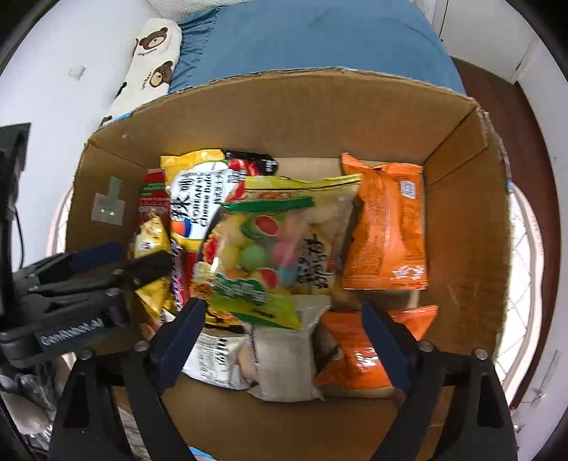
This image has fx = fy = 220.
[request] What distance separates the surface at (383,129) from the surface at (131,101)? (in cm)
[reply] Roughly 106.8 centimetres
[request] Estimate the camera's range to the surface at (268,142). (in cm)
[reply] Roughly 17.3 centimetres
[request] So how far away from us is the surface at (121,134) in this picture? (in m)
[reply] Roughly 0.142 metres
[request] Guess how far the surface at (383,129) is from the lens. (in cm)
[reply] Roughly 13.3 centimetres
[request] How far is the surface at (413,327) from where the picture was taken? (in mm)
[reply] Roughly 127 millimetres
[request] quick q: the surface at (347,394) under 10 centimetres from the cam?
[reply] No
